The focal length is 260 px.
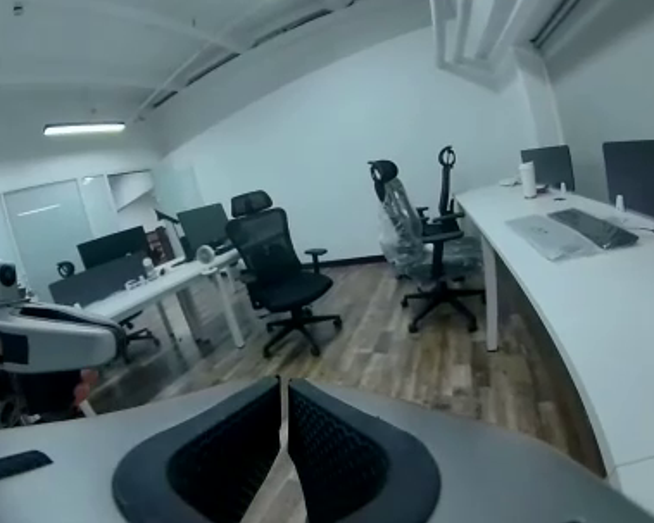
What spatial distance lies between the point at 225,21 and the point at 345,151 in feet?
6.999

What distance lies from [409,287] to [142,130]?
4.897 meters

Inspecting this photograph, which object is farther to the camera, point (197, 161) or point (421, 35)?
point (197, 161)

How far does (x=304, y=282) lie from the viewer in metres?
1.894

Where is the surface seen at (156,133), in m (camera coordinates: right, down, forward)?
(-3.057, -2.357, 3.821)

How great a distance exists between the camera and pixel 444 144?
2.528 metres

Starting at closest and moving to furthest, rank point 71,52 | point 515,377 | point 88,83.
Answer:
1. point 515,377
2. point 71,52
3. point 88,83

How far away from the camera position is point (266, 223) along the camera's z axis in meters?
2.010

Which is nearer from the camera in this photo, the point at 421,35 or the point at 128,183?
the point at 421,35

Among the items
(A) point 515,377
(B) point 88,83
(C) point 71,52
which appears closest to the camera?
(A) point 515,377

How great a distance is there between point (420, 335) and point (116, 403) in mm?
2209

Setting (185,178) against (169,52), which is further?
(185,178)

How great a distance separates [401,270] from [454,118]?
1.854m

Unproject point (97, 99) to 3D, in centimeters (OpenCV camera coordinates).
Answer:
(-335.5, -246.6, 258.9)

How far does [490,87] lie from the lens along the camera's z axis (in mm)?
2180

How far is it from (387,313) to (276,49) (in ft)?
11.076

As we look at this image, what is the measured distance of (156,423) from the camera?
58 mm

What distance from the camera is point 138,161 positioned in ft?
11.750

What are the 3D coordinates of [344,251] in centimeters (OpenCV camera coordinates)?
(22.1, -13.0, 332.9)

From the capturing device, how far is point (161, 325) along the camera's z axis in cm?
273.7

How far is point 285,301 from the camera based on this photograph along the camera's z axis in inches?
64.61

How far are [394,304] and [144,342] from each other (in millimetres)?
2597

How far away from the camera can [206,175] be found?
12.063ft
